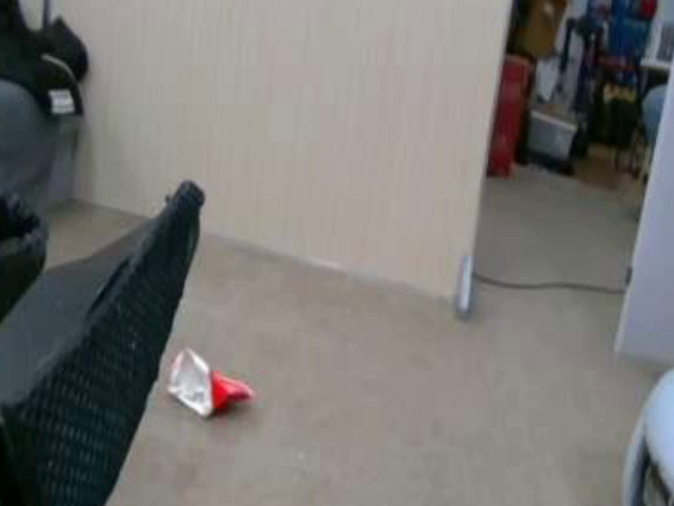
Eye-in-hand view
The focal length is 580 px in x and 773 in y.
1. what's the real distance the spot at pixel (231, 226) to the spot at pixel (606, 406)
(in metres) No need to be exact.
1.1
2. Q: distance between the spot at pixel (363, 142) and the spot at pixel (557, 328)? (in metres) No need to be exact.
0.7
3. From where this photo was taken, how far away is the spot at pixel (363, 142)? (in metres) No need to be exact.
1.7
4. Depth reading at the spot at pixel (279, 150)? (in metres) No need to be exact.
1.7
